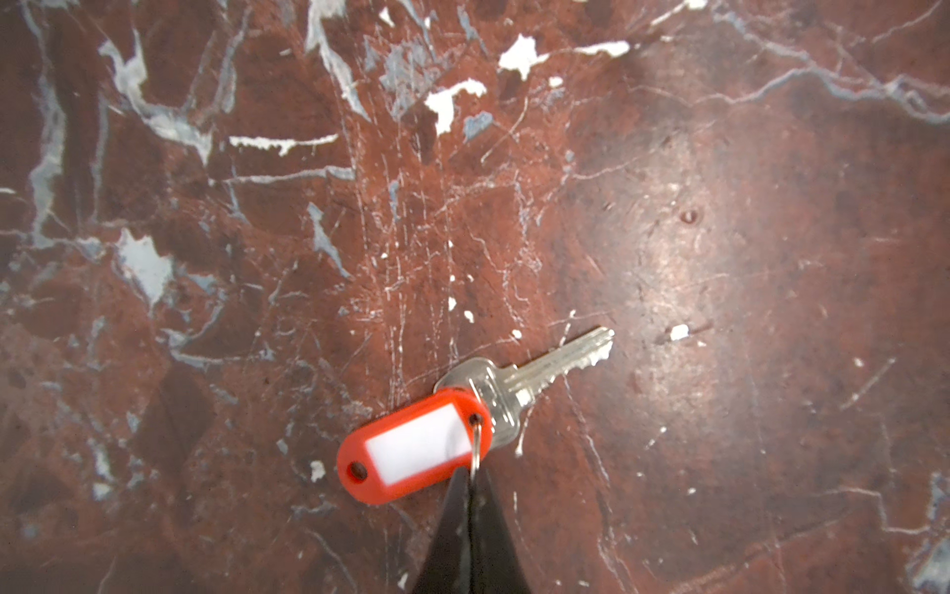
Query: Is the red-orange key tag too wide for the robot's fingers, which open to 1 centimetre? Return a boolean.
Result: True
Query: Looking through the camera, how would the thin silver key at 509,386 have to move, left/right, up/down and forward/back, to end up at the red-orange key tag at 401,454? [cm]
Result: Left: 3.2 centimetres, down: 1.8 centimetres and back: 0.0 centimetres.
